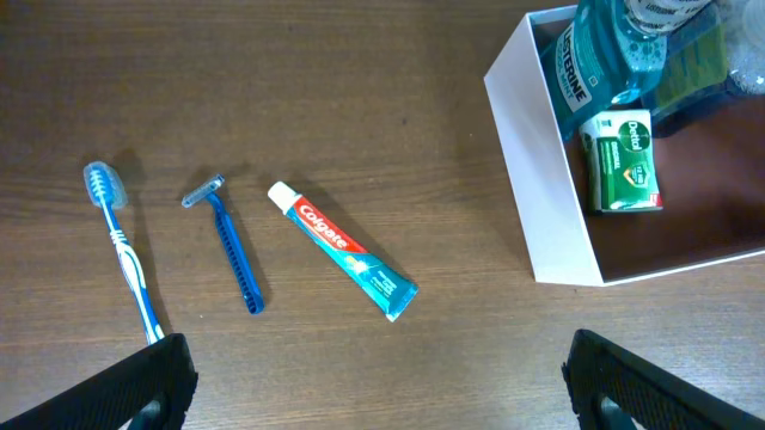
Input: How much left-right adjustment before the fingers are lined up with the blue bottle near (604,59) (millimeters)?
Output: Right by 132 millimeters.
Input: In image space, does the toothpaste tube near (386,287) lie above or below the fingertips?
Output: Above.
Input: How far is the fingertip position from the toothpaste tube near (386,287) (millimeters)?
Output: 219 millimeters.
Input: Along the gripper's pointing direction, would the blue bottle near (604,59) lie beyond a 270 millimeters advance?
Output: Nope.
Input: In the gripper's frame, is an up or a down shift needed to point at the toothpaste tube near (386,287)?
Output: Down.
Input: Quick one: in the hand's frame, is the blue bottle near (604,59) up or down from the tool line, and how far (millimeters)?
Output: Up by 55 millimeters.
